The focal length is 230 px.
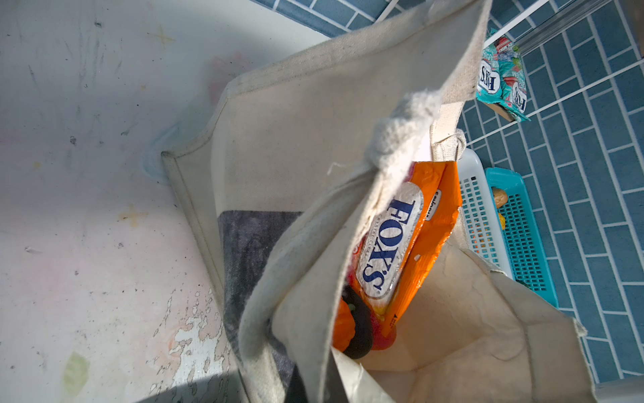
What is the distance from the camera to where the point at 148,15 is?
0.290 meters

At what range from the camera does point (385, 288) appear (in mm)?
182

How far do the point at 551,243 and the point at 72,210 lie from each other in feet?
3.199

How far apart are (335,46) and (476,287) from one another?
0.801ft

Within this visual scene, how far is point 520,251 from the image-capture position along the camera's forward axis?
25.81 inches

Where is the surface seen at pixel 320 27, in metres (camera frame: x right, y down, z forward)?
(0.014, -0.378, 0.474)

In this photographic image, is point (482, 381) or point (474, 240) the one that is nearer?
point (482, 381)

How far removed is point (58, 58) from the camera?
0.768ft

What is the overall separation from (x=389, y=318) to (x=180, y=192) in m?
0.257

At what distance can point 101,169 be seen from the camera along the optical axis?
0.235 m

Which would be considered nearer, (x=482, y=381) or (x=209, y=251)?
(x=482, y=381)

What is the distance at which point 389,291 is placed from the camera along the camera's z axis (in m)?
0.180

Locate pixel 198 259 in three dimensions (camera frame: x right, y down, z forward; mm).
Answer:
(-136, 43, 266)

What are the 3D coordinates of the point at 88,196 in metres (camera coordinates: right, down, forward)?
(-0.224, -0.023, 0.225)

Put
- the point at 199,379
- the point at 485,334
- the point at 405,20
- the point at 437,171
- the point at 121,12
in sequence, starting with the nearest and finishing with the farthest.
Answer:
1. the point at 405,20
2. the point at 437,171
3. the point at 485,334
4. the point at 199,379
5. the point at 121,12

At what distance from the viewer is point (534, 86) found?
0.625 metres

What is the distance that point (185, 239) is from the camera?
0.263 m

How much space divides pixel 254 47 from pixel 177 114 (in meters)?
0.179

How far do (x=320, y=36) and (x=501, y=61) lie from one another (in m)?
0.347

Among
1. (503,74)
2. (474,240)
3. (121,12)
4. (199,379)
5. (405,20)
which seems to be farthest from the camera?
(474,240)

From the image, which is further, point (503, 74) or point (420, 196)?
point (503, 74)

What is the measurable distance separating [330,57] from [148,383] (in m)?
0.302

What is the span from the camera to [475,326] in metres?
0.219
